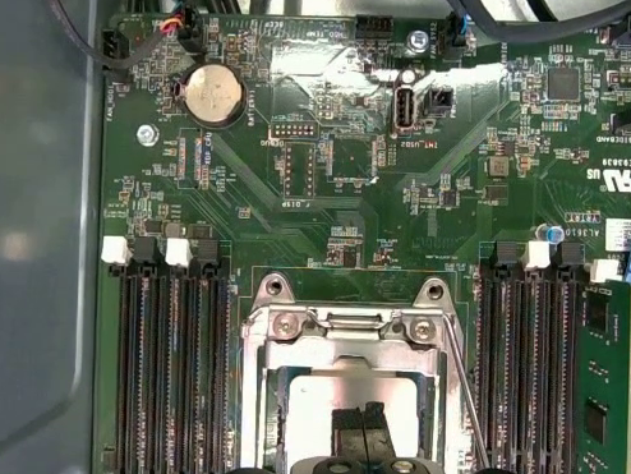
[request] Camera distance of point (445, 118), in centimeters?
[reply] It's 17.6 centimeters away.
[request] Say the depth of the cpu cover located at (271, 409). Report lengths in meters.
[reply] Its depth is about 0.176 meters.
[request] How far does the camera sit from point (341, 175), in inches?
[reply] About 7.0 inches.
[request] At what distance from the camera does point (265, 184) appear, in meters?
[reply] Depth: 0.178 meters.
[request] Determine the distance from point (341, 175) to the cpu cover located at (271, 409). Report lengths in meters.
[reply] approx 0.084 meters
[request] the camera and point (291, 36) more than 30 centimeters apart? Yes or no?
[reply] no
